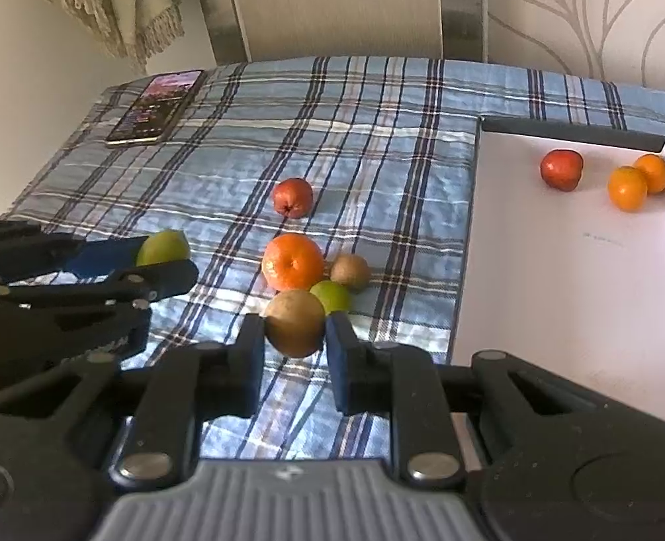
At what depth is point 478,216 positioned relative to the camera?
1.137 feet

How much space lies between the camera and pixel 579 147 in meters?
0.36

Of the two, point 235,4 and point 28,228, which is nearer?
point 28,228

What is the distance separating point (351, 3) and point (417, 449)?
24.21 inches

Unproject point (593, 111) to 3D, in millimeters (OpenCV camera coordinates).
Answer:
(265, -149, 424)

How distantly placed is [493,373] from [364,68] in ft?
1.55

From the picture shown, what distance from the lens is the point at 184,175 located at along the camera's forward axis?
0.44m

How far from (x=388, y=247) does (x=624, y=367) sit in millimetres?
180

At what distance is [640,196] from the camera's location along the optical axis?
1.027 feet

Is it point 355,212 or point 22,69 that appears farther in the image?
point 22,69

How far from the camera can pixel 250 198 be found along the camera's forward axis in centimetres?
40.0

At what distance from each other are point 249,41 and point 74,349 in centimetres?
61.3

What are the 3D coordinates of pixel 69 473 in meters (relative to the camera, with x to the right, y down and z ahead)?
(-0.032, 0.027, 0.052)

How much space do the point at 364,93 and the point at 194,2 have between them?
0.33m

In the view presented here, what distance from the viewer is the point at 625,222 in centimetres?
32.2

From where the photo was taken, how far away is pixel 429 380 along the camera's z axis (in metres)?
0.09

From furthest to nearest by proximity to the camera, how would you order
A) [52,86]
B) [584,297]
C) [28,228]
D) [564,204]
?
[52,86] > [564,204] > [584,297] > [28,228]

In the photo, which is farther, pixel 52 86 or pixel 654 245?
pixel 52 86

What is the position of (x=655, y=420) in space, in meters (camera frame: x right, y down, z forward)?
(0.051, 0.025, 0.063)

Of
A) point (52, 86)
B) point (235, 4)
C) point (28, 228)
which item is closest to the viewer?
point (28, 228)

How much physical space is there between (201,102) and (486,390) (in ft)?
1.76

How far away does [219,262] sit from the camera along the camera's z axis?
35.3 cm

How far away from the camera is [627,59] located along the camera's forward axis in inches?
20.97
